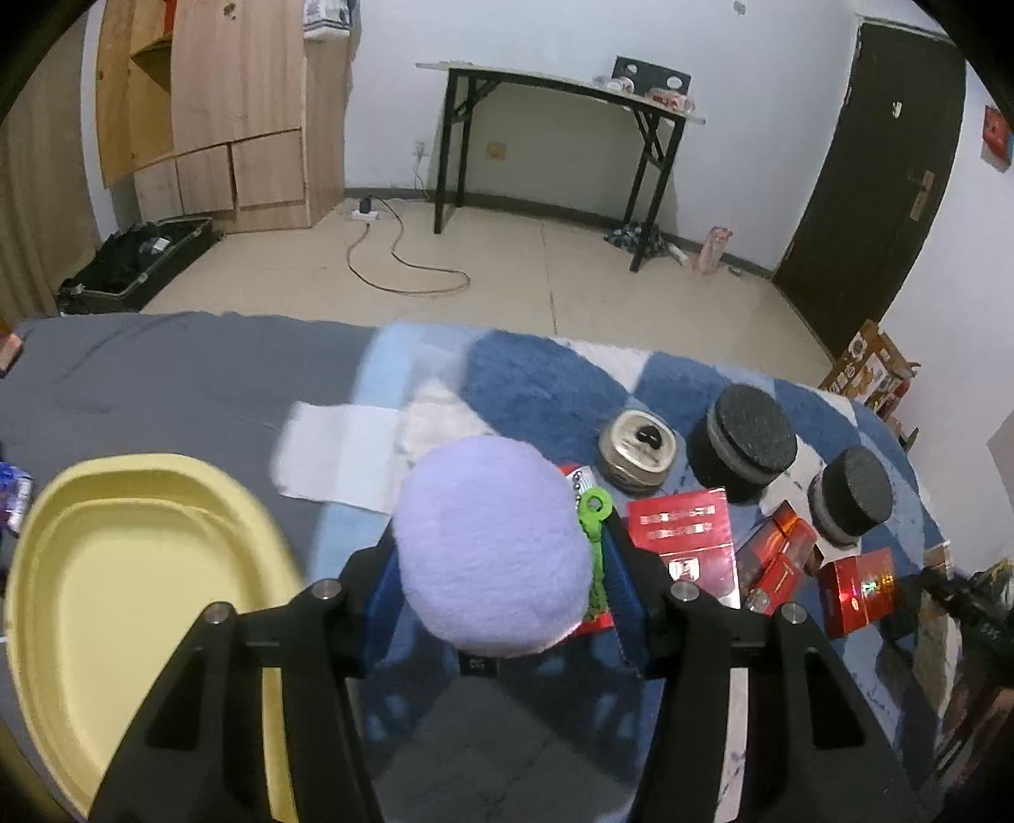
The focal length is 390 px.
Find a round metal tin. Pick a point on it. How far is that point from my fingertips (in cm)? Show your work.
Where the fingertips would meet: at (500, 518), depth ≈ 13.1 cm
Round metal tin: at (637, 449), depth ≈ 20.1 cm
Forward = object depth − fingertip depth = 20.1 − 13.1 = 7.0 cm
Right of the fingertips ≈ 7.3 cm
Down from the fingertips ≈ -1.7 cm
Straight-line distance = √(forward² + right² + down²) = √(7.0² + 7.3² + (-1.7)²) = 10.3 cm
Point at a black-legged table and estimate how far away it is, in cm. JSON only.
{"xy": [558, 88], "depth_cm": 109.0}
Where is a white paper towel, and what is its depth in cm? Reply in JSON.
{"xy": [343, 455], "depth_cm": 20.5}
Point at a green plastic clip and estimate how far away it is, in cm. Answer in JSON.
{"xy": [594, 525], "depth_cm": 10.5}
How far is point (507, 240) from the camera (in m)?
1.451
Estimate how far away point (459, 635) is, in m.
0.083
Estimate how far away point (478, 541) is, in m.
0.090
